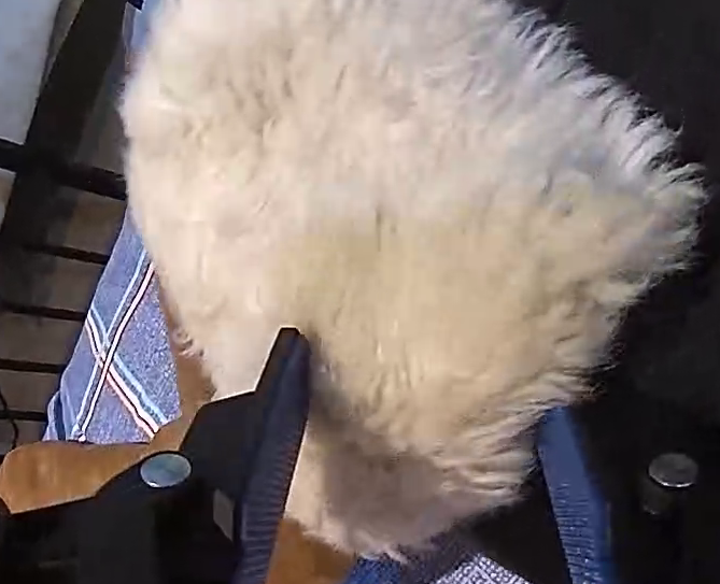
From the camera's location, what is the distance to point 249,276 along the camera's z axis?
129 mm

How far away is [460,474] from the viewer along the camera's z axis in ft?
0.362

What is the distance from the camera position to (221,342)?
5.29 inches

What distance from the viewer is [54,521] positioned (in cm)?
7.5

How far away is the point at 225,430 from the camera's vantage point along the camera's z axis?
0.089 m

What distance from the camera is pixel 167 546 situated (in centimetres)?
7.0

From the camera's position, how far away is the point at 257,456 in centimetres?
8.5

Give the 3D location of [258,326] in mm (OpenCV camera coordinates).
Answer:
(-20, 7, 127)

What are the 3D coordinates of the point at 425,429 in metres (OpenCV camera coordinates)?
(0.011, 0.023, 0.110)

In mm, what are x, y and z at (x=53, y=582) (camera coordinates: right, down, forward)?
(-36, 36, 67)

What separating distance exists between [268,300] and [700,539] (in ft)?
0.289

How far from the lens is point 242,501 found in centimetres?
7.7

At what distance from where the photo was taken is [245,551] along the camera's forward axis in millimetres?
75
